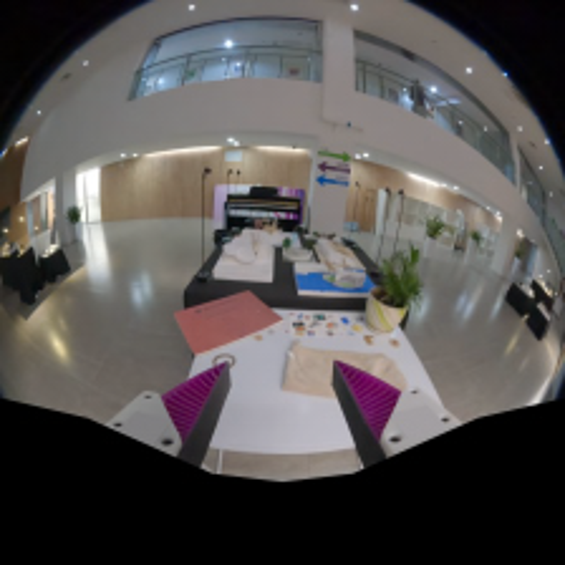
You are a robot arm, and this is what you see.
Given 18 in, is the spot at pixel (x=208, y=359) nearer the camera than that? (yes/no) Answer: No.
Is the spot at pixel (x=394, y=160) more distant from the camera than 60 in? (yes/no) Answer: Yes.
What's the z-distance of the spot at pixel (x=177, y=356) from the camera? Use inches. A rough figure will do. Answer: 63
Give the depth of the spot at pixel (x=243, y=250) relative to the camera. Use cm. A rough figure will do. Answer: 125
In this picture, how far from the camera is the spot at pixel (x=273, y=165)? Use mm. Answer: 5115
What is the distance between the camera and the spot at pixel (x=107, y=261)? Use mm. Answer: 3078
